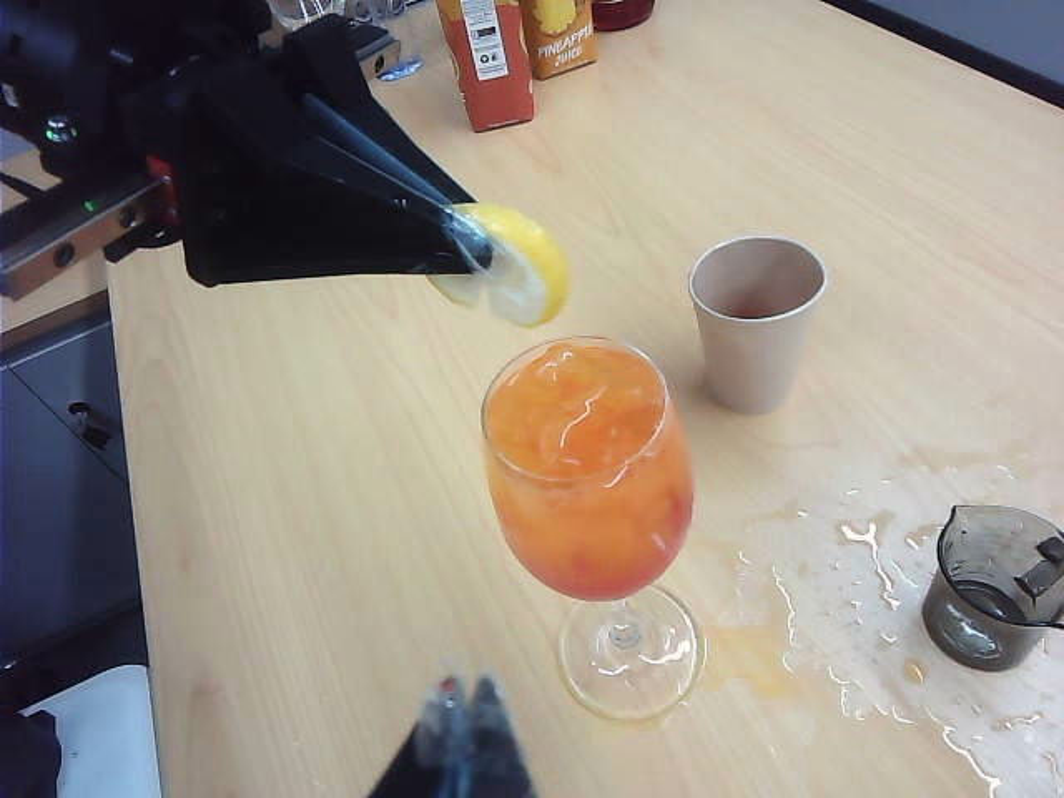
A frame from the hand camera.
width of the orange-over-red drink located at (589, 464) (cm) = 7
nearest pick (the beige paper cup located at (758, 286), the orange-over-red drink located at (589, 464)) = orange-over-red drink
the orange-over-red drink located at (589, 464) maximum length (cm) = 10
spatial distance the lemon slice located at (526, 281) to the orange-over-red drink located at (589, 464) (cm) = 6
